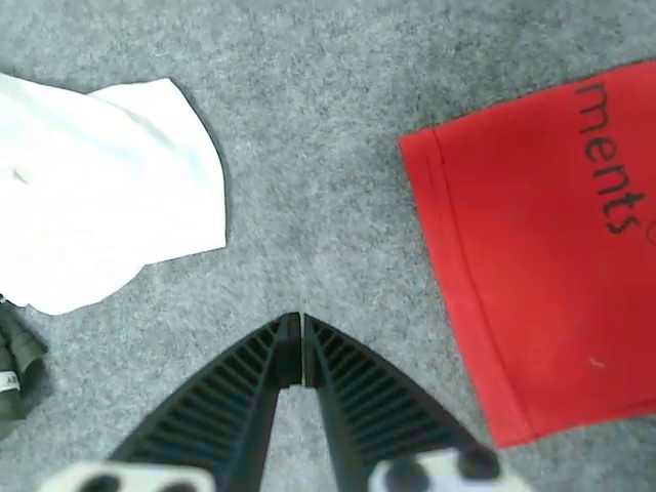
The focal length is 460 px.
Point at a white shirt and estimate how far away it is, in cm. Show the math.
Location: (103, 194)
Edge pixels: (113, 86), (113, 292)
Size in the image = 292 - 86 = 206 px
Real size ≈ 11.2 cm
Distance = focal length × real size / size in the image = 460 × 11.2 / 206 = 25.0 cm
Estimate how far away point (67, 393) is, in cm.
26.9
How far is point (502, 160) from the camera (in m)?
0.211
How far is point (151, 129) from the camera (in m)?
0.244
